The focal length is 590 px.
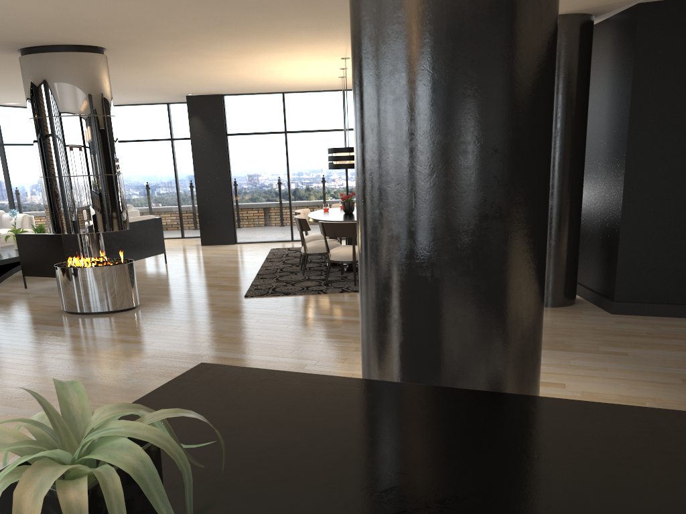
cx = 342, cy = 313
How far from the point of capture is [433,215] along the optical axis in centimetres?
223

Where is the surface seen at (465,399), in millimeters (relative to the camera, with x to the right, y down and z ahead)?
(266, 185, 1278)

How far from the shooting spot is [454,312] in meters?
2.33

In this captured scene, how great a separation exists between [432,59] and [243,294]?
534 cm

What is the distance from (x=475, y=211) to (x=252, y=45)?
15.9ft

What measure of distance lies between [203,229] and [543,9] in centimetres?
974

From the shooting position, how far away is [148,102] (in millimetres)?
11564

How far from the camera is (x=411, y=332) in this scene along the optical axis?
92.8 inches

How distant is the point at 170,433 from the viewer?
857mm

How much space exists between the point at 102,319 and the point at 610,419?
5.98 metres

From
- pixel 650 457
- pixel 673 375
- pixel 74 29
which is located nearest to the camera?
pixel 650 457

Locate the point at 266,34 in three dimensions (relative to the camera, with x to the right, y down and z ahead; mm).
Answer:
(-731, -2687, 5687)

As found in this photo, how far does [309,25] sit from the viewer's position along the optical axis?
5.36 m

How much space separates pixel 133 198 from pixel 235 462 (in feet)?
40.7

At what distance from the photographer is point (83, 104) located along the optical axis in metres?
5.94

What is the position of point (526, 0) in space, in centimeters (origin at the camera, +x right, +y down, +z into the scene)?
(66, -113, 213)

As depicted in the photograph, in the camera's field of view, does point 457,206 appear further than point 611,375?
No

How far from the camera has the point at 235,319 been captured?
607 centimetres

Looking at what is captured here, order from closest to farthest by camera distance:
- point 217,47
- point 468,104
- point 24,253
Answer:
1. point 468,104
2. point 217,47
3. point 24,253

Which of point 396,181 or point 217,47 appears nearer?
point 396,181

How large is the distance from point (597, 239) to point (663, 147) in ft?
3.53

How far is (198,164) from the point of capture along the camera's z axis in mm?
10997

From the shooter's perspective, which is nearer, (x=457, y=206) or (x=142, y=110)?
(x=457, y=206)
